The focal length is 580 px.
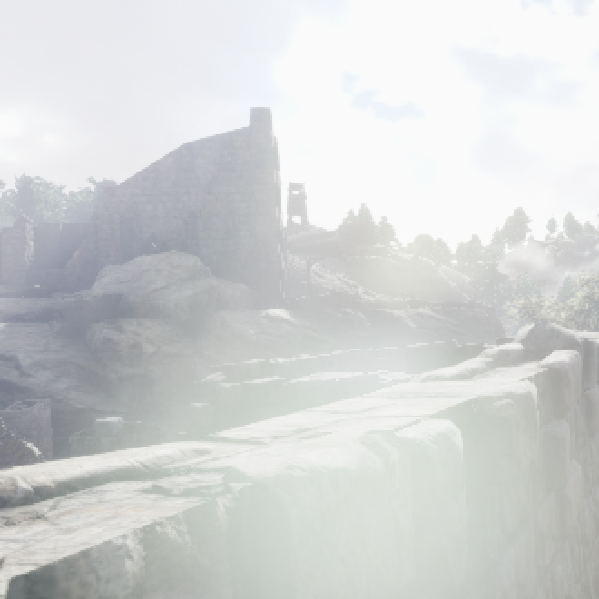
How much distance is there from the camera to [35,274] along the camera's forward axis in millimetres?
38038

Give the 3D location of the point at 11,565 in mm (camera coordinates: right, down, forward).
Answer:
(-394, 377, 887)

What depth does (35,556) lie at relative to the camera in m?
0.92

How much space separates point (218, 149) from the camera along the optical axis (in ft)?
127

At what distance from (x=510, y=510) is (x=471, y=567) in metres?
0.60

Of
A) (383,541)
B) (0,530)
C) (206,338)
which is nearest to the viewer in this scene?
(0,530)

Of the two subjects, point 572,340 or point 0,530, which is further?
point 572,340

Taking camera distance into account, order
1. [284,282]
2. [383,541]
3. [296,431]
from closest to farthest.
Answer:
[383,541]
[296,431]
[284,282]

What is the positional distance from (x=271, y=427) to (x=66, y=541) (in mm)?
1106

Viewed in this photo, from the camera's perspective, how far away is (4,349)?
29.0 meters

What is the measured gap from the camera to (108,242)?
37.9m

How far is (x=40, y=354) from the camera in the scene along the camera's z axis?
29127 millimetres

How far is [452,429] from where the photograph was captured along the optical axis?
1.85m

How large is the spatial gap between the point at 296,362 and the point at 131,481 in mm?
15632

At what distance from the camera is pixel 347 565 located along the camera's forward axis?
127cm

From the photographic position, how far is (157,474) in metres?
1.45

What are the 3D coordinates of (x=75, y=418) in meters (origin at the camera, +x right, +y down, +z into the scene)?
(-9.52, 5.29, 27.34)

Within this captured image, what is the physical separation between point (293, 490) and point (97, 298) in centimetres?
3075

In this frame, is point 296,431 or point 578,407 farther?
point 578,407

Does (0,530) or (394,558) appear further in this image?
(394,558)

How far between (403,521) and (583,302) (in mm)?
30047

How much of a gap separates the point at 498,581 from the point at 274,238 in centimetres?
3582

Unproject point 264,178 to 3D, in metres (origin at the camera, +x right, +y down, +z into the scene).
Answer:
(-1.94, -7.61, 38.16)
